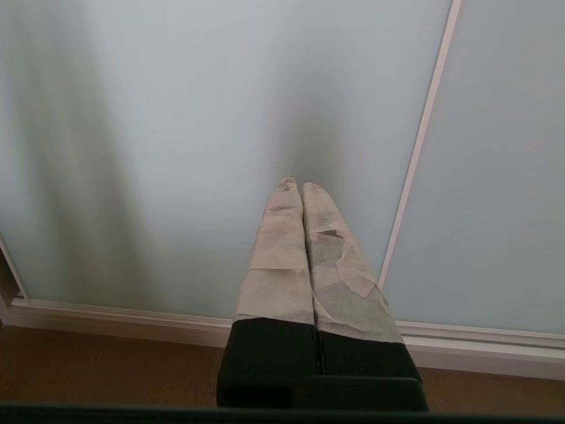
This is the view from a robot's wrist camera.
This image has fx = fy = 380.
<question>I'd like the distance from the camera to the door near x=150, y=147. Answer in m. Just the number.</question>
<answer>0.649</answer>
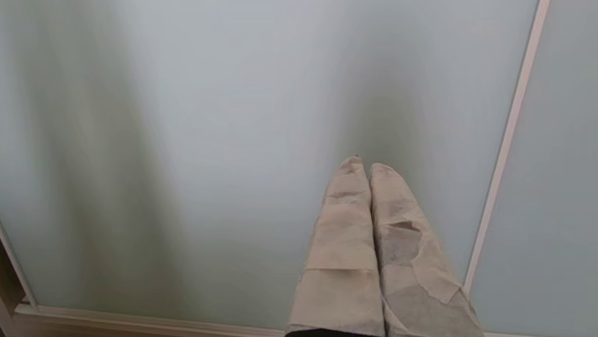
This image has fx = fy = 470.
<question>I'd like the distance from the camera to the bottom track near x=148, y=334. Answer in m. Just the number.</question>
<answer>0.930</answer>
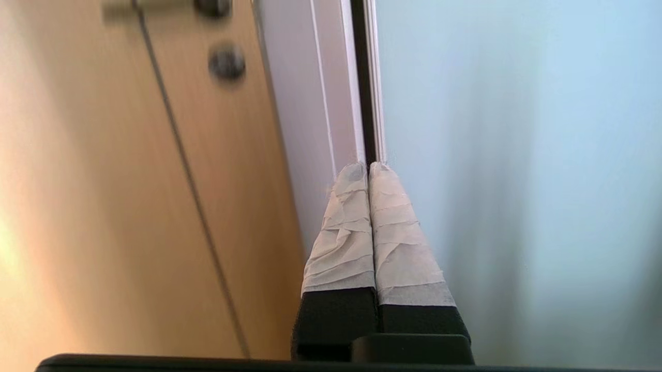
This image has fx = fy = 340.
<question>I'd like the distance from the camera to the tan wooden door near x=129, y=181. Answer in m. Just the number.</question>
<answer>0.606</answer>
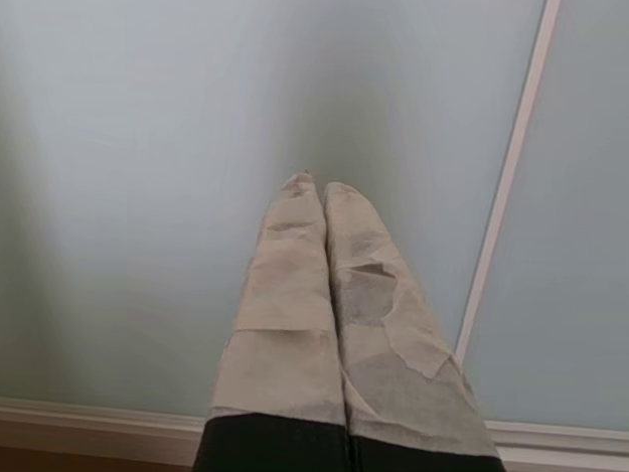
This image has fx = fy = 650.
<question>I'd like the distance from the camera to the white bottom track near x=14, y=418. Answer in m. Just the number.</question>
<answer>0.895</answer>
